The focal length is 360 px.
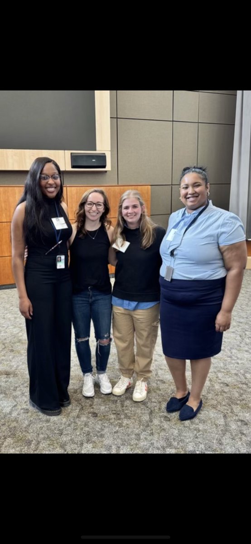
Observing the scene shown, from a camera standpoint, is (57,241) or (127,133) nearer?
(57,241)

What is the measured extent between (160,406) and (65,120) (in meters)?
3.94

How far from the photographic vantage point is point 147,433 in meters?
1.88

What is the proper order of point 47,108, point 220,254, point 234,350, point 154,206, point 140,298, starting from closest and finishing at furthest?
point 220,254 < point 140,298 < point 234,350 < point 47,108 < point 154,206

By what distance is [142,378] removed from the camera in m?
2.27

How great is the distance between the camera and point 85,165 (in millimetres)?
4836

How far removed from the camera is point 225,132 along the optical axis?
596cm

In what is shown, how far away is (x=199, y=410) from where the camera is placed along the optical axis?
210 centimetres

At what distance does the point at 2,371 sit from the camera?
104 inches

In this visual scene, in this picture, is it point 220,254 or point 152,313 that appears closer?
point 220,254

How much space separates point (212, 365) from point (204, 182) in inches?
60.0

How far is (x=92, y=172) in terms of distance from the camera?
5125 mm

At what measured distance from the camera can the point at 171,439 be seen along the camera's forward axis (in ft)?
6.01

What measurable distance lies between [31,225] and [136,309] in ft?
2.50

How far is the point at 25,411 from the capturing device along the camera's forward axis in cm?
212

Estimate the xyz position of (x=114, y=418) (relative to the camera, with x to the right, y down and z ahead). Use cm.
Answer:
(-6, 83, 204)

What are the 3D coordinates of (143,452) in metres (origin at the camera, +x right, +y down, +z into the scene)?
(0.09, 0.87, 1.73)

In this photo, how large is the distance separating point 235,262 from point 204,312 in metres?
0.30

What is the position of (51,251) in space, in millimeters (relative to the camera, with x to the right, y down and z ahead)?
(-397, -108, 1920)

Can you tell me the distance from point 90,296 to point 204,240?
0.78 m

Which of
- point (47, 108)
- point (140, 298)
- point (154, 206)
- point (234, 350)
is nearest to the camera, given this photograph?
point (140, 298)

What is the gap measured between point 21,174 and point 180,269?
3.64m

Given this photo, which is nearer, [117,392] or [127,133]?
[117,392]
